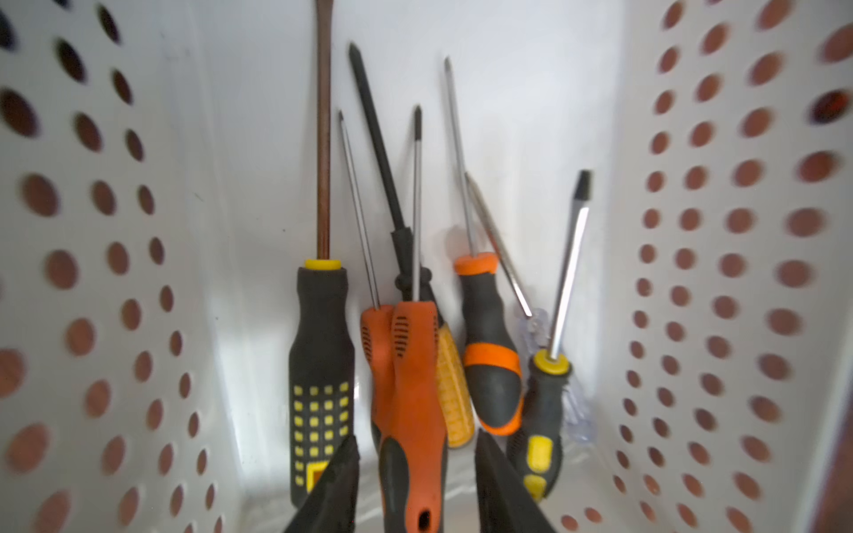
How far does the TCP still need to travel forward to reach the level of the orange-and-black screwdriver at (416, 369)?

Close to 24 mm.

